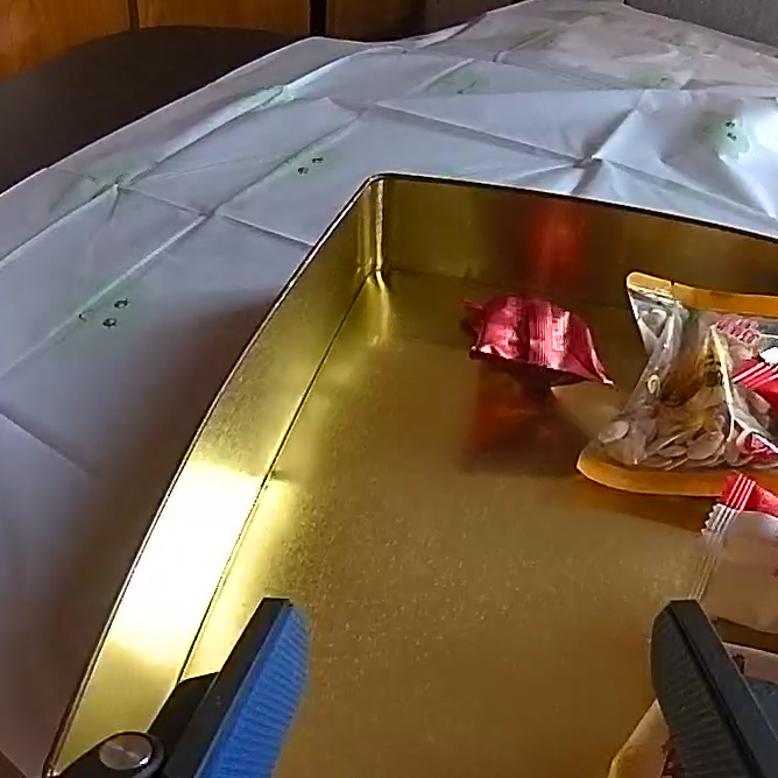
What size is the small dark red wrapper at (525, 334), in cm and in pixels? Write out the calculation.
Real span: about 6.4 cm
Edges: (464, 306), (607, 373)
Span in the image = sqrt((607 - 464)^2 + (373 - 306)^2) = 158 px
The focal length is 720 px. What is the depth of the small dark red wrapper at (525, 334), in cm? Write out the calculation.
Distance = focal length * real span / span in the image = 720 * 6.4 / 158 = 29.2 cm
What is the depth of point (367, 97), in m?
0.483
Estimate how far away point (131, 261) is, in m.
0.333
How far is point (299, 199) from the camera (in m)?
0.381
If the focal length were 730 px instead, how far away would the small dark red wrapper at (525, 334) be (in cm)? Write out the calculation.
Distance = focal length * real span / span in the image = 730 * 6.4 / 158 = 29.6 cm
